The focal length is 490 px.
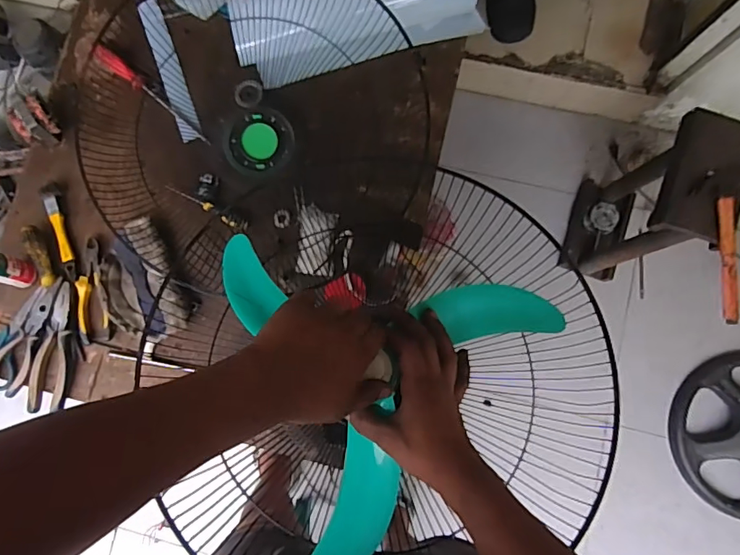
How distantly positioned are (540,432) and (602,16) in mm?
1326

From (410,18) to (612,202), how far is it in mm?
927

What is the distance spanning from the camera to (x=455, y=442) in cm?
46.1

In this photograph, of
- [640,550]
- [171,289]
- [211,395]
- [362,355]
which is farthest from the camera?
[640,550]

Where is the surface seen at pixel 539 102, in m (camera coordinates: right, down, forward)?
(0.467, -0.490, 1.465)

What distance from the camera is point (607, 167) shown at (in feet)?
4.949

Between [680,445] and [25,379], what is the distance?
1553 millimetres

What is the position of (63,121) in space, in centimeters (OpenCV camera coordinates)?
(-49.9, -25.3, 75.4)

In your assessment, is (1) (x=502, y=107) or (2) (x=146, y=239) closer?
(2) (x=146, y=239)

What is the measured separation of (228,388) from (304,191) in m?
0.463

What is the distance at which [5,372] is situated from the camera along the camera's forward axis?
69.3 cm

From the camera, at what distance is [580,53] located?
1.415 meters

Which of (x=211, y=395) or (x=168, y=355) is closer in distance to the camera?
(x=211, y=395)

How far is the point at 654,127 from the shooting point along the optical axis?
1524 millimetres

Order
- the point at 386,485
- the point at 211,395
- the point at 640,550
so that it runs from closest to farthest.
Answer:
the point at 211,395 → the point at 386,485 → the point at 640,550

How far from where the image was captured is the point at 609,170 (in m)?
1.507

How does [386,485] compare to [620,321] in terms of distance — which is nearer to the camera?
[386,485]

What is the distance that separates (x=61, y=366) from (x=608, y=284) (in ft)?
4.474

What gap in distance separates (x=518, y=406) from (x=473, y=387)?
0.051m

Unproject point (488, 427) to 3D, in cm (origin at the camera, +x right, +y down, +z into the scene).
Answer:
(12.8, 16.8, 56.1)

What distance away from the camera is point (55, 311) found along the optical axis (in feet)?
2.280

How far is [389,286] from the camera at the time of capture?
0.750 meters

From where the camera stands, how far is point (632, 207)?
1.462 metres
